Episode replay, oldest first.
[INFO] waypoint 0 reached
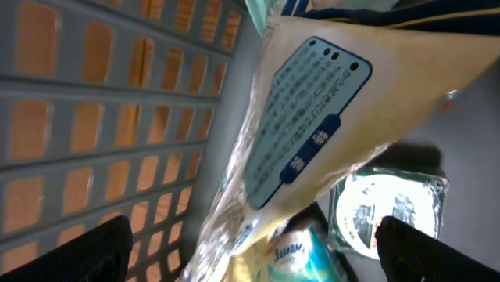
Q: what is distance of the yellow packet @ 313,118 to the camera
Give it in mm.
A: 81 mm
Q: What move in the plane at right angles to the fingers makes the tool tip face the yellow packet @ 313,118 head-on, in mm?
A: 21 mm right, 43 mm up
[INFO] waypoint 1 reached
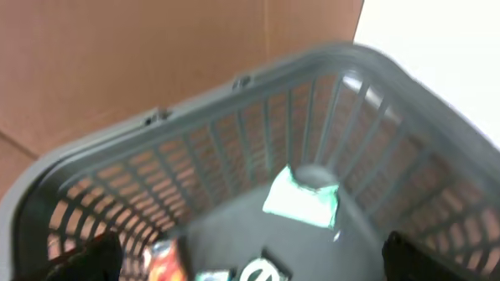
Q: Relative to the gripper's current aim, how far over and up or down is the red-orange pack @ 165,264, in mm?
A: 129 mm left, 270 mm down
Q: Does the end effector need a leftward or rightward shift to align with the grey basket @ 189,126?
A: Left
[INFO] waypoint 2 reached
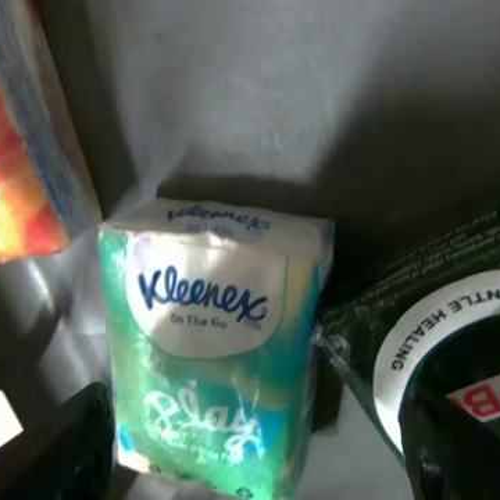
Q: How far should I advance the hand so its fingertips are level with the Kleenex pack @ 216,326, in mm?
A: 9 mm
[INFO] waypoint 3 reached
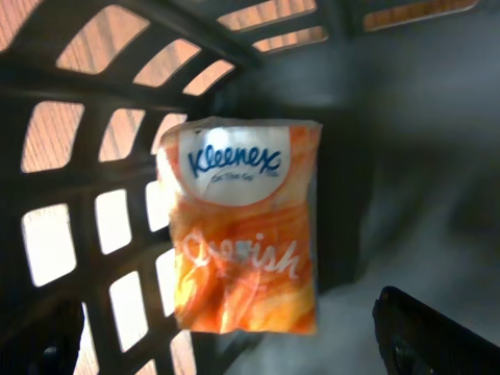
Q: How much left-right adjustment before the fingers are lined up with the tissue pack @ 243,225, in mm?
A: 7 mm right
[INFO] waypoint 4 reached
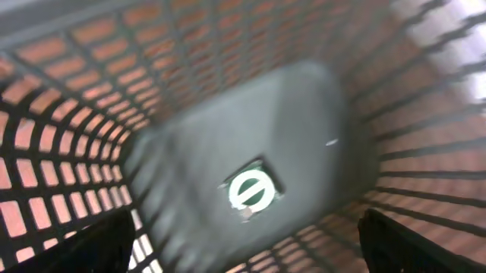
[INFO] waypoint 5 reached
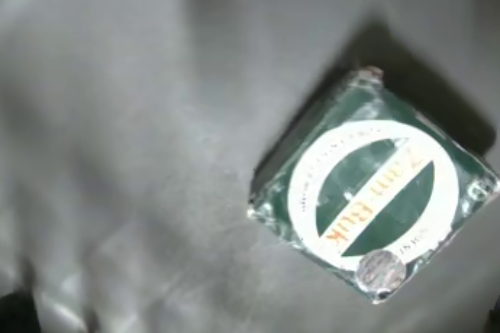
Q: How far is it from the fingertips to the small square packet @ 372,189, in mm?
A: 76 mm
